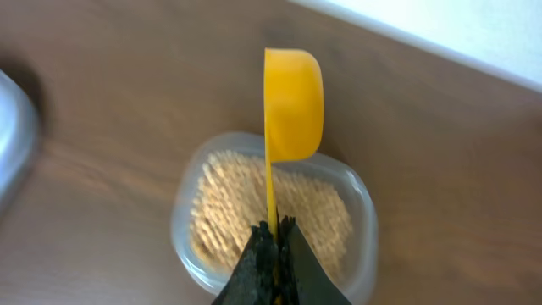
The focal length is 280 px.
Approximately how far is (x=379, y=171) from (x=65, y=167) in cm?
34.8

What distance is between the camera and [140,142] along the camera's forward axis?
28.0 centimetres

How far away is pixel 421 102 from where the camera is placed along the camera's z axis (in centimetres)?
42.4

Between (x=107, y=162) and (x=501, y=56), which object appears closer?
(x=107, y=162)

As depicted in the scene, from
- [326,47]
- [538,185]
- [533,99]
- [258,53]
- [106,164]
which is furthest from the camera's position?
[533,99]

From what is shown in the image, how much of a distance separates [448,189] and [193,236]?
1.160ft

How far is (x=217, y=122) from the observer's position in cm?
31.1

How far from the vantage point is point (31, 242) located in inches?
9.02

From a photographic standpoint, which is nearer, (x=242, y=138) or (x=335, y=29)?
(x=242, y=138)

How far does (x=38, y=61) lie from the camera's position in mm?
279

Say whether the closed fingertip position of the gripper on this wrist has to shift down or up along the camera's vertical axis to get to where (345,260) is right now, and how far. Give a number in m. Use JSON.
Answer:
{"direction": "down", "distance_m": 0.058}

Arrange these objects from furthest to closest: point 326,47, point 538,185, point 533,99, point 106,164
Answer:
point 533,99 → point 538,185 → point 326,47 → point 106,164

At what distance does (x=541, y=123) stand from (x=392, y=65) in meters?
0.320

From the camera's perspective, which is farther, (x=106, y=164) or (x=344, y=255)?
(x=106, y=164)

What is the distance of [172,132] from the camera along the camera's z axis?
29.3 cm

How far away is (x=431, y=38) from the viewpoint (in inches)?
18.40

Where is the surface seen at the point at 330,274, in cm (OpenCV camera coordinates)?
(5.4, 10.6, 23.6)

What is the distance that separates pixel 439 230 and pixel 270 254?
0.359 metres

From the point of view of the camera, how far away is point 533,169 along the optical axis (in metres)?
0.448

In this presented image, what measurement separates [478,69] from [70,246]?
65.8cm

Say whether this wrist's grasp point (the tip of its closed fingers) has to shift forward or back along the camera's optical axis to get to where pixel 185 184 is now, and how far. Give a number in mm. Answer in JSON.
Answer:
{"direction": "forward", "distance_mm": 113}

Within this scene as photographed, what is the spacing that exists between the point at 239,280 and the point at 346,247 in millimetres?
197

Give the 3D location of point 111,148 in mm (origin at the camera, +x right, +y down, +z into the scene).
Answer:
(-155, -2, 270)

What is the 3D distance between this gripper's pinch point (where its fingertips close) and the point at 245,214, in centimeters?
14.7

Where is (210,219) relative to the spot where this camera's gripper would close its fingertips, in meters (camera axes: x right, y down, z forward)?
(-0.047, 0.021, 0.130)

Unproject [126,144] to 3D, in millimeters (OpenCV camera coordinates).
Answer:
(-143, -7, 276)

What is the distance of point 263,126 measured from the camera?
326 mm
